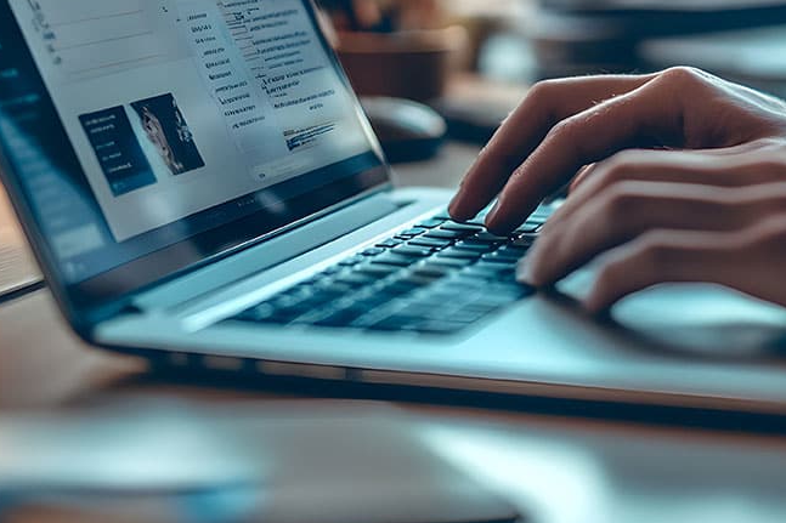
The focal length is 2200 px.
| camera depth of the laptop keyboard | 63 cm. |
